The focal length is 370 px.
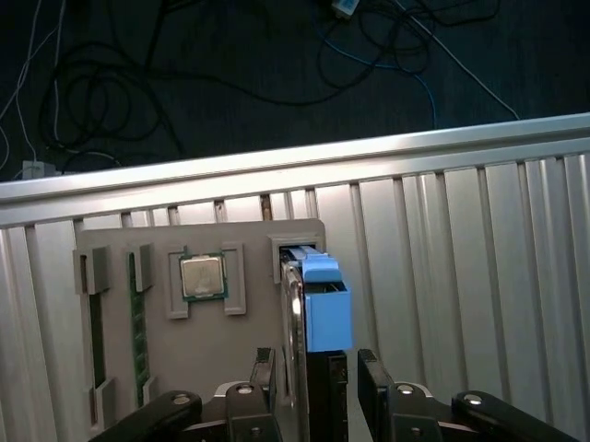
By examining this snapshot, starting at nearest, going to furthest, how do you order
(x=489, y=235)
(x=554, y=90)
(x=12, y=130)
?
(x=489, y=235), (x=12, y=130), (x=554, y=90)

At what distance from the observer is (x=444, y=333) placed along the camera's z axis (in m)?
0.332

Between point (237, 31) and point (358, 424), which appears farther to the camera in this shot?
point (237, 31)

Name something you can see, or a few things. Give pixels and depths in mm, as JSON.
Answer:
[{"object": "processor chip", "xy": [201, 275], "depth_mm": 294}, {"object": "disk", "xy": [324, 305], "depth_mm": 161}, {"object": "ribbed counter", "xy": [443, 275], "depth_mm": 332}, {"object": "grey holder", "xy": [203, 369], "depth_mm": 307}]

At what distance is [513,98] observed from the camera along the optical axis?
1.260 metres

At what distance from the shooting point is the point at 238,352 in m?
0.309

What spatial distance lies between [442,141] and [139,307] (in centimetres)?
29.7

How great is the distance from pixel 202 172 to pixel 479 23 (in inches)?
53.03

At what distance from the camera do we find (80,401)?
0.307m

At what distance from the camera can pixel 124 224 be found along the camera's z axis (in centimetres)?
31.1

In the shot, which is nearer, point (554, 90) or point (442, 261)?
point (442, 261)

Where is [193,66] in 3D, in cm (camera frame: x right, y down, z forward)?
(-32.3, -50.5, 114.9)

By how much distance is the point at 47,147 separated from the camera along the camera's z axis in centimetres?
112.3

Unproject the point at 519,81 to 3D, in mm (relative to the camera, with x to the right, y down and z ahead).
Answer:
(786, -506, 1261)

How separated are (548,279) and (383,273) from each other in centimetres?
16.0

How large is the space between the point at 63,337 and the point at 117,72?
107.1 cm

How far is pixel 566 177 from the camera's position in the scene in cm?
34.1

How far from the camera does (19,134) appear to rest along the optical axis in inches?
44.06
